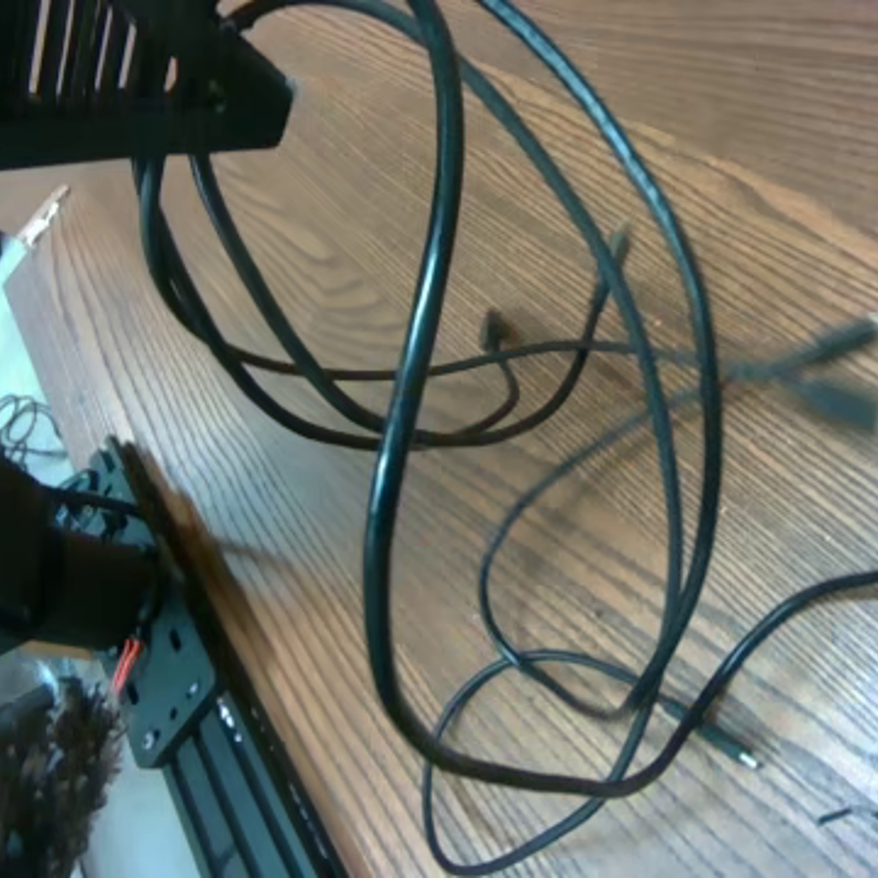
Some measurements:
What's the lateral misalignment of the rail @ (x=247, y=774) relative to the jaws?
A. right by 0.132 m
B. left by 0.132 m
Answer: B. left by 0.132 m
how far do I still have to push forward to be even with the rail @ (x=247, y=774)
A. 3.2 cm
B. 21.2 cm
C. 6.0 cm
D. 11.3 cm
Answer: B. 21.2 cm
